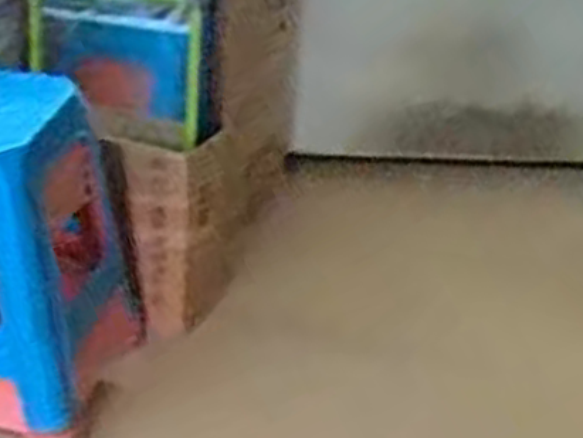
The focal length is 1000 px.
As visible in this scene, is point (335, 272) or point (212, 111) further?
point (335, 272)

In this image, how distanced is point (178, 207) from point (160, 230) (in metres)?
0.052

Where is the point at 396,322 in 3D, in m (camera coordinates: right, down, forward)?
(0.231, 0.228, 2.219)

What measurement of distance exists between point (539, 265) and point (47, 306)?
1.163 m

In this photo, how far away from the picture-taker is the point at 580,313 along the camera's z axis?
214.9 cm

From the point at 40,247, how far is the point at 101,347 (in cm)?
34.4

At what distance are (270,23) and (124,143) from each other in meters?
0.369

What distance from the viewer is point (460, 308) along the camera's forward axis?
223.2 centimetres

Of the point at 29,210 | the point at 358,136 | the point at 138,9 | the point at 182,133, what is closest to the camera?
the point at 29,210

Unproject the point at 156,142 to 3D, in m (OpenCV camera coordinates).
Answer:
(-0.236, -0.134, 1.755)

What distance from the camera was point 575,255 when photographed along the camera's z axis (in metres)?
2.219

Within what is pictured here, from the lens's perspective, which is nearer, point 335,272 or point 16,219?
point 16,219

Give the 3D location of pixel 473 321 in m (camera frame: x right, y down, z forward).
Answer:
(0.396, 0.224, 2.210)

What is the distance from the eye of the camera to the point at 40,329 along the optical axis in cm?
154.5

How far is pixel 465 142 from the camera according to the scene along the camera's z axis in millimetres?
2400

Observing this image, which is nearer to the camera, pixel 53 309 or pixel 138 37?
pixel 53 309

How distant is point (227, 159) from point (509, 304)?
2.480 feet

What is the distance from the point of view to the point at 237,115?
1.857 metres

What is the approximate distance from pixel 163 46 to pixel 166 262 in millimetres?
577

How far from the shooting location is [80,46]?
2.102m

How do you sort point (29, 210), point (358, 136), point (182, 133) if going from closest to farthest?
point (29, 210) → point (182, 133) → point (358, 136)

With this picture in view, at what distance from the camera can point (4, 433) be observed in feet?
5.232

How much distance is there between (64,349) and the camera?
5.095 feet
